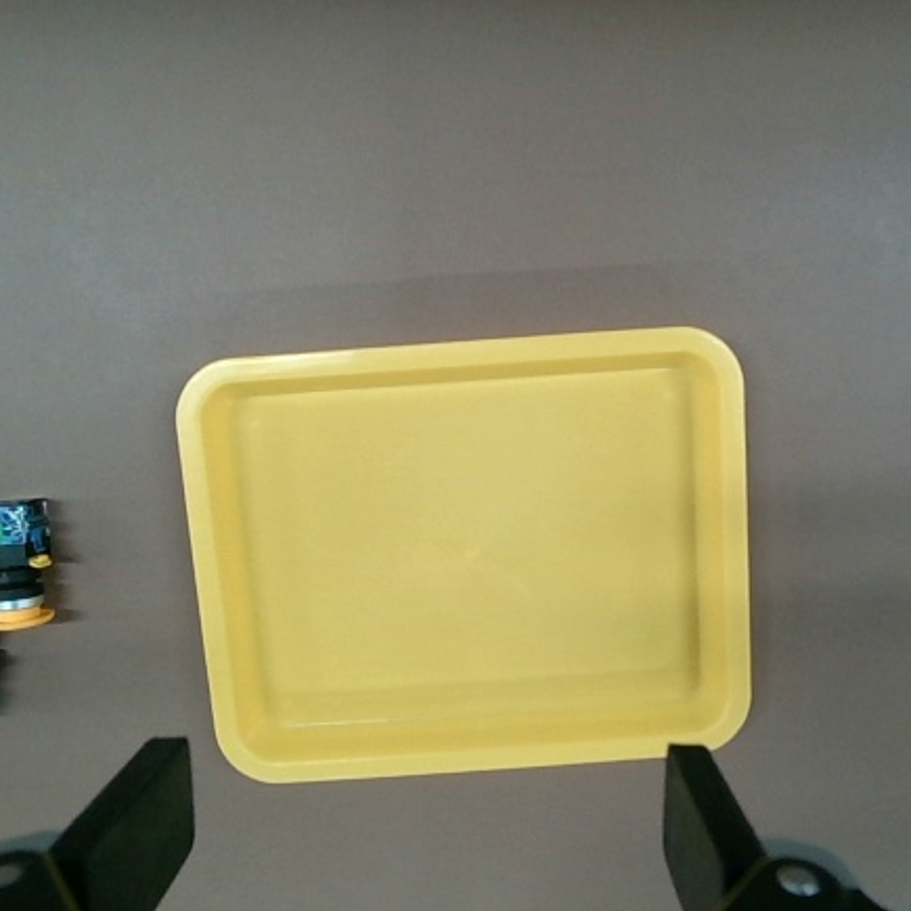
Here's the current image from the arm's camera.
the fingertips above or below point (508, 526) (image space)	Below.
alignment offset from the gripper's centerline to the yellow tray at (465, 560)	Left 0.1 in and down 1.5 in.
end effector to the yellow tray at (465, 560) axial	13.7 in.
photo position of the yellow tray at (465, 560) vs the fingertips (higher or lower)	Higher.
